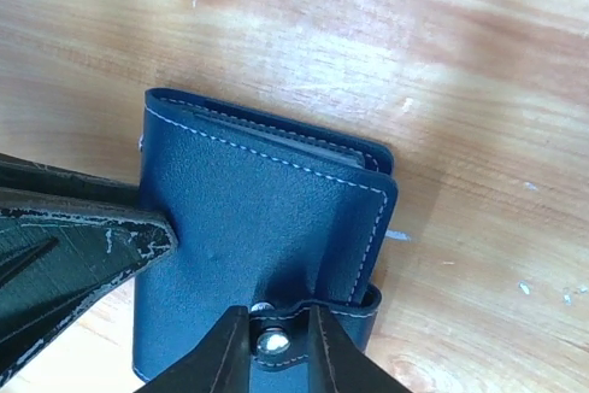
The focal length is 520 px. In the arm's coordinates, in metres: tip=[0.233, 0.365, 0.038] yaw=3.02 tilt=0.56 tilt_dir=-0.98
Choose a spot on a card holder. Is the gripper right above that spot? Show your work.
Card holder: pixel (269, 187)
Spot straight below the gripper: (270, 303)
Gap right in the picture ≈ 0.000 m
Gap up in the picture ≈ 0.036 m
Picture right, in the arm's axes = (cos(yaw), sin(yaw)) = (cos(3.02), sin(3.02)) = (-0.993, 0.121)
Picture up, in the arm's axes = (-sin(yaw), cos(yaw)) = (-0.121, -0.993)
Move = gap right × picture right + gap up × picture up = 0.000 × (-0.993, 0.121) + 0.036 × (-0.121, -0.993) = (-0.004, -0.036) m
Goal = tip + move = (0.233, 0.365) + (-0.004, -0.036) = (0.229, 0.329) m
Length of the move = √((-0.004)² + (-0.036)²) = 0.036 m
Lined up (within 0.02 m)? 0.036 ≥ 0.02, so no
